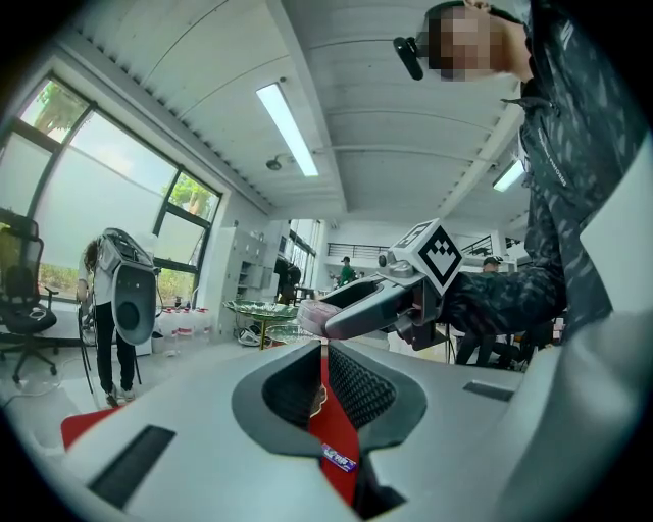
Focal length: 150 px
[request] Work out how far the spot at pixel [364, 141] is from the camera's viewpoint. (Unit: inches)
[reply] 63.4 inches
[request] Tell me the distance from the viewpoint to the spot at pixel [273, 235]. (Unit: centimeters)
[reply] 391.5 centimeters
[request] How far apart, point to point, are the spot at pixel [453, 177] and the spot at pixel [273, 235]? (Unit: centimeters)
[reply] 398.2 centimeters
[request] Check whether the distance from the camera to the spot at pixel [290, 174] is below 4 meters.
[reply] yes
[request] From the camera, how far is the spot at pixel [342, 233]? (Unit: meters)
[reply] 4.695 meters
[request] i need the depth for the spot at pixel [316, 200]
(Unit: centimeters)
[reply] 318.0 centimeters
